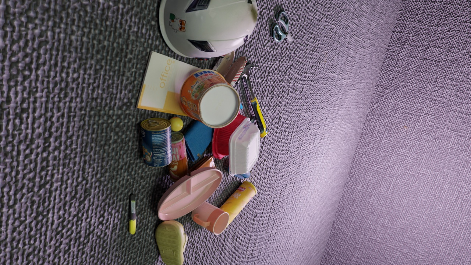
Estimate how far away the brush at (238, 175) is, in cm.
126.6
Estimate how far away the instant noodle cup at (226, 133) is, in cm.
113.6
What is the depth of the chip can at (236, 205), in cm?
131.9
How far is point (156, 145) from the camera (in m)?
0.837
